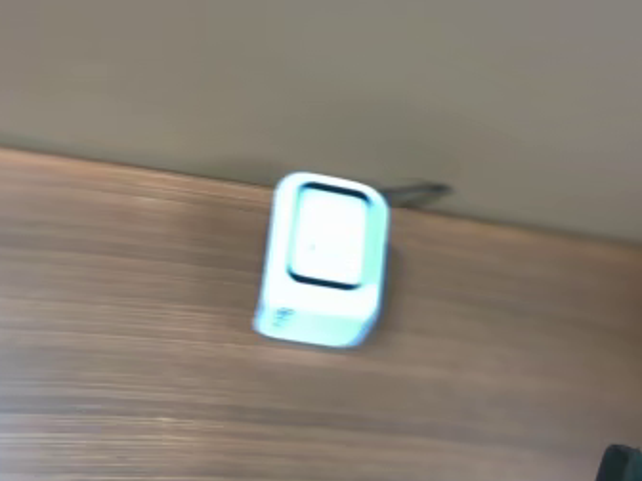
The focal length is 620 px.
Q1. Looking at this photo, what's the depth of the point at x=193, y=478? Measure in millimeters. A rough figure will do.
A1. 447 mm

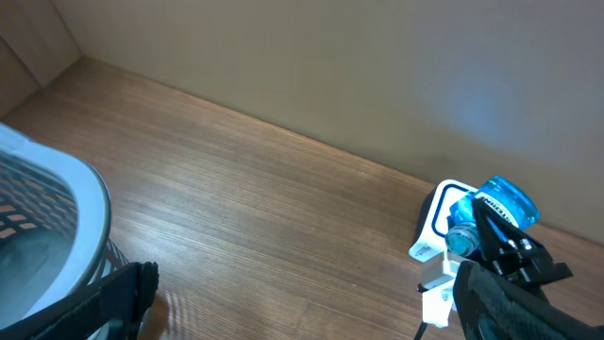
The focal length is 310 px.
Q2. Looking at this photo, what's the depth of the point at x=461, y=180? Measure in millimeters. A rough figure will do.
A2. 554 mm

